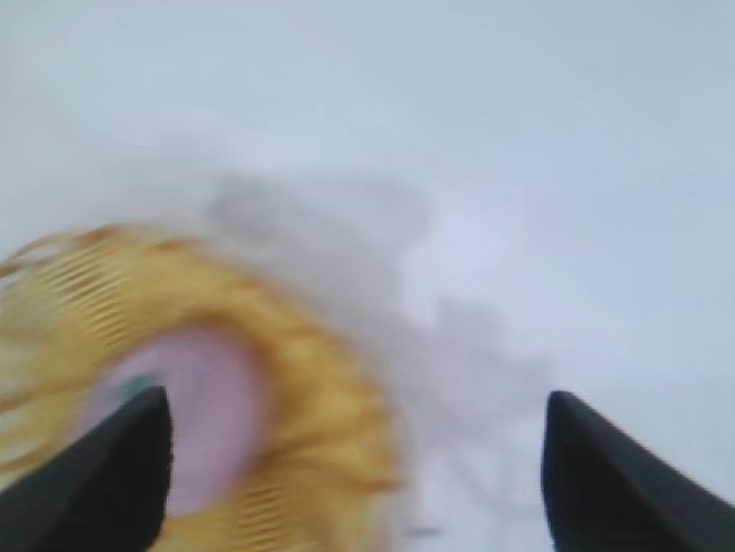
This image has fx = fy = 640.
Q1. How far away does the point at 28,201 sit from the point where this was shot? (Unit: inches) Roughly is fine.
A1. Around 9 in

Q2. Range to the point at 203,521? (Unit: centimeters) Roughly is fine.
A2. Around 22 cm

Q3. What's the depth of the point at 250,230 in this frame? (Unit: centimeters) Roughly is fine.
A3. Around 23 cm

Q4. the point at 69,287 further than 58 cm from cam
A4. No

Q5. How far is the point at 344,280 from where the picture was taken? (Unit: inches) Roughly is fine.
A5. Around 9 in

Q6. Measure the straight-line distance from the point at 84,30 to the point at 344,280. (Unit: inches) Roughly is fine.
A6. Around 5 in

